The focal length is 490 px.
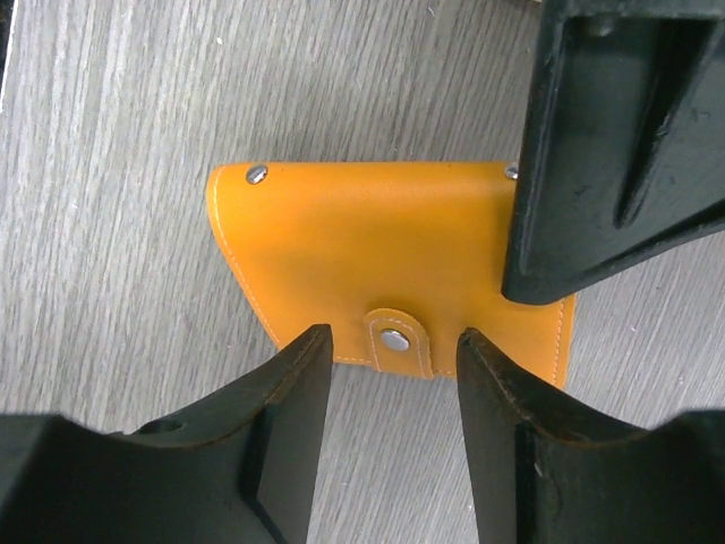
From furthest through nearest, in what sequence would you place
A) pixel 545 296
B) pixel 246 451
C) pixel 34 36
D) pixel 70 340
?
pixel 70 340
pixel 34 36
pixel 545 296
pixel 246 451

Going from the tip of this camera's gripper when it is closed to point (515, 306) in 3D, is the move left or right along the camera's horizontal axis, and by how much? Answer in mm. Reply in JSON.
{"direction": "right", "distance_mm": 34}

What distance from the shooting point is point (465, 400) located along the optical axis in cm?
12.2

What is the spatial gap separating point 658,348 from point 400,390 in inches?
5.34

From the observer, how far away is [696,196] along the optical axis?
9.1 cm

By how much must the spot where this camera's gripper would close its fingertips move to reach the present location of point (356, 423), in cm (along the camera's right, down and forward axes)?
(-1.1, 4.6, 6.6)

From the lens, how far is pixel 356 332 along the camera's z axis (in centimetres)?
16.0

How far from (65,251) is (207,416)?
0.13 metres

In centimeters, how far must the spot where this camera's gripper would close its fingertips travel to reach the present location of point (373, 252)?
2.8

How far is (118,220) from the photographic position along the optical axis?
0.581 feet

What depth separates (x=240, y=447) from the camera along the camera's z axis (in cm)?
6.8

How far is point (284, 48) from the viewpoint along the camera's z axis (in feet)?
0.56

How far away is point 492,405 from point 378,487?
0.16 m

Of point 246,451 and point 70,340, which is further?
point 70,340

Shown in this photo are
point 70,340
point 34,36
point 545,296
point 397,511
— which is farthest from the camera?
point 397,511

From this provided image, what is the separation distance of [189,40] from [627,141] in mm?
143

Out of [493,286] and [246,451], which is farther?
[493,286]

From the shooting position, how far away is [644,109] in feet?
0.27

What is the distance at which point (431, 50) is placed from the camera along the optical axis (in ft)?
0.59

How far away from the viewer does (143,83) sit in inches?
6.60

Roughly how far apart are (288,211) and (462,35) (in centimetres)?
10.1

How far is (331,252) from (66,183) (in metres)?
0.10

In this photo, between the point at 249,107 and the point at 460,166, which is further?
the point at 249,107

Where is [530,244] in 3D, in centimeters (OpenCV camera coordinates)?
(3.9, -0.6, 11.0)

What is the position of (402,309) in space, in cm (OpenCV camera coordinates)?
(1.2, 1.2, 14.8)

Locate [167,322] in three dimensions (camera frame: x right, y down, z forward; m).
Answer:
(-0.073, 0.019, 0.189)

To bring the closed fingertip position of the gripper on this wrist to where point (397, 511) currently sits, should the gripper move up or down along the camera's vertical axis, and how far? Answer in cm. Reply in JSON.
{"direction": "down", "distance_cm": 9.5}
